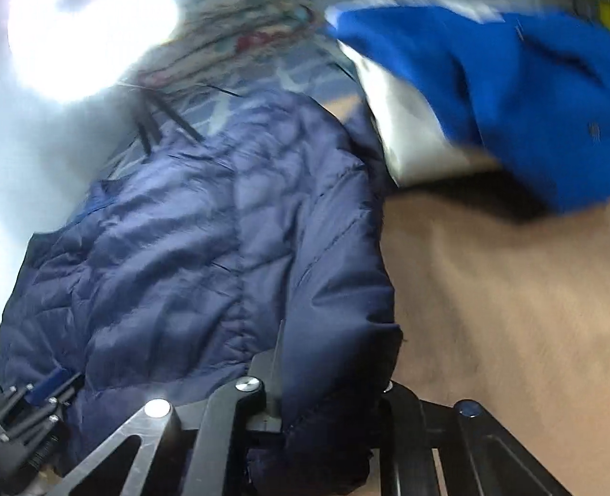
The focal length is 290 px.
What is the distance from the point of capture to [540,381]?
11.1 cm

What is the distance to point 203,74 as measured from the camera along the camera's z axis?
0.795m

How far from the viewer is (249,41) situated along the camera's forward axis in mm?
735

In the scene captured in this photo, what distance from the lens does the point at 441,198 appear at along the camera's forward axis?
0.702 ft

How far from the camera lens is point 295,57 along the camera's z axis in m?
0.653

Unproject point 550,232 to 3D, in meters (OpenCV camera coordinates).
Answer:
(0.182, -0.011, 0.160)

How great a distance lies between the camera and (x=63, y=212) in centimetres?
52.9

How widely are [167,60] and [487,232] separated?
3.273 ft

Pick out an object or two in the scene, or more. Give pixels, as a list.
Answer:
- glaring ring light (92, 11)

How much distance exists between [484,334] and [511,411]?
51 mm

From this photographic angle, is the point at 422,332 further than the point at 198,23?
No

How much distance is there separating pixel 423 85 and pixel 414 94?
1.8 cm

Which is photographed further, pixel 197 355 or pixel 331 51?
pixel 331 51

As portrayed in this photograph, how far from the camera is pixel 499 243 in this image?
0.173 m

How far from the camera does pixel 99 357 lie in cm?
16.8

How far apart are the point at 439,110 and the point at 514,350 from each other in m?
0.149

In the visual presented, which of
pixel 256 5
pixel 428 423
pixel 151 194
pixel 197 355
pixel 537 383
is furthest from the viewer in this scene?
pixel 256 5

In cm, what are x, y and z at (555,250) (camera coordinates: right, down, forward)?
(17.7, 0.2, 15.1)
